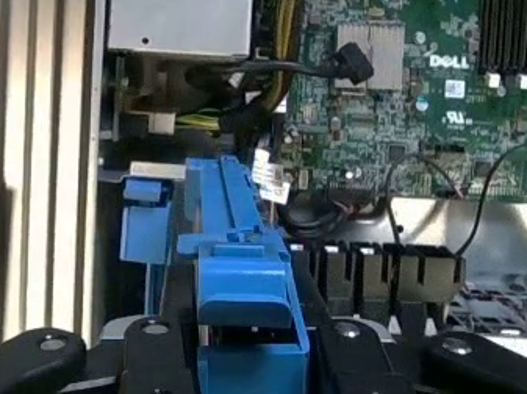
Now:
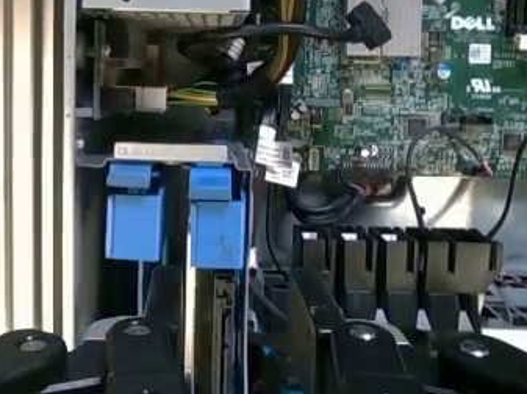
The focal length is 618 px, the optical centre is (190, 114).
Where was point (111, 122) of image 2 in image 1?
[126, 142]
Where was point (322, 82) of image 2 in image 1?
[313, 110]
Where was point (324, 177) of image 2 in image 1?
[312, 195]
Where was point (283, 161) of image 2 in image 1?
[275, 181]
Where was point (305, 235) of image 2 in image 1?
[293, 247]
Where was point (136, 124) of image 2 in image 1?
[147, 144]
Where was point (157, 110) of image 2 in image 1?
[166, 133]
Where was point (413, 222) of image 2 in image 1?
[390, 239]
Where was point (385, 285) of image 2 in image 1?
[362, 293]
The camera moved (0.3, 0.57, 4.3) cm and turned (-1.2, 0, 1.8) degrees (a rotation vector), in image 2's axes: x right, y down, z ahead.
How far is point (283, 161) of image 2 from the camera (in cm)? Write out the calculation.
In image 1: (275, 181)
Lens distortion: small
With the camera's turn undone = (275, 181) rotated by (1.2, 0, -1.8) degrees = (277, 165)
Shift in x = 277 - 283 = -6 px, too small to triangulate
Depth by eye ≈ 32.1 cm
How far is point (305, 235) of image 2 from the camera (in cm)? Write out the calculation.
In image 1: (293, 247)
Lens distortion: small
With the camera's turn undone = (293, 247) rotated by (1.2, 0, -1.8) degrees = (296, 230)
Shift in x = 296 - 305 = -9 px, too small to triangulate
Depth by eye ≈ 31.8 cm
